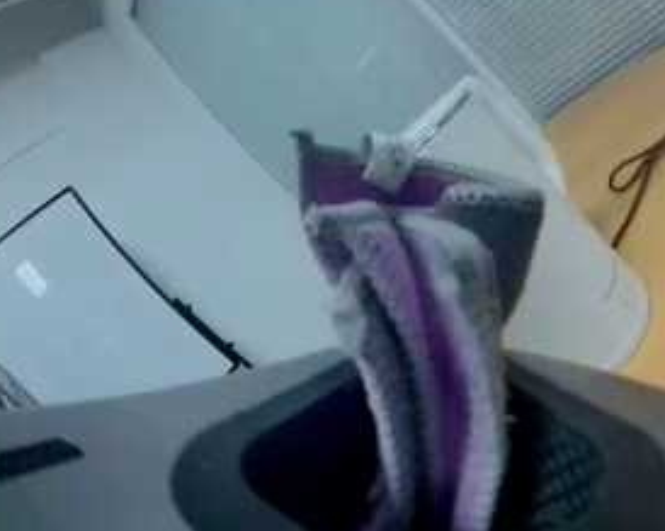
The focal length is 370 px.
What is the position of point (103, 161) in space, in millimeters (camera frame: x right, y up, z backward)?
(-1042, 400, -1554)

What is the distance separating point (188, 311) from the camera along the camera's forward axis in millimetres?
1386

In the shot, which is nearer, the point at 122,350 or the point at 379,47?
the point at 379,47

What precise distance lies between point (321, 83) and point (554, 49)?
2.560 ft

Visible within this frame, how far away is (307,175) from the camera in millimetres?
93

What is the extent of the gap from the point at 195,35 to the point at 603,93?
1555 millimetres

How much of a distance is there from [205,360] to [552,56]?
1.462 m

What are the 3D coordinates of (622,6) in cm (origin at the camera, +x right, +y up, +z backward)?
(62.0, 54.7, -49.4)

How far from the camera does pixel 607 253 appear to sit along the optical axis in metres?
0.247

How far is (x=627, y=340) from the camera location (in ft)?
0.804

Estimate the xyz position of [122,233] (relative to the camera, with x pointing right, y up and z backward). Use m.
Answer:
(-0.877, 0.093, -1.525)

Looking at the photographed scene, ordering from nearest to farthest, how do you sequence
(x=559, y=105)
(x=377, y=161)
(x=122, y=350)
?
1. (x=377, y=161)
2. (x=559, y=105)
3. (x=122, y=350)

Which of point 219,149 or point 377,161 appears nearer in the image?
point 377,161

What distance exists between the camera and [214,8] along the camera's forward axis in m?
1.206

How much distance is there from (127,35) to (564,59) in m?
2.035

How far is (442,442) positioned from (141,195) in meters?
1.752

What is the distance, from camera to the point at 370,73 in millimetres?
1030

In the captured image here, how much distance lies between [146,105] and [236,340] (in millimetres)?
1157

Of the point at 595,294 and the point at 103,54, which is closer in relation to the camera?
the point at 595,294

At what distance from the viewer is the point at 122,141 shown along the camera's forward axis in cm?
159.5

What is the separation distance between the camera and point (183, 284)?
155.5 cm

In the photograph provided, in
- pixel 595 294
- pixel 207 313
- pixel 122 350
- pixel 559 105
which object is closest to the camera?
pixel 595 294

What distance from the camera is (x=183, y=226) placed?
1.600 metres
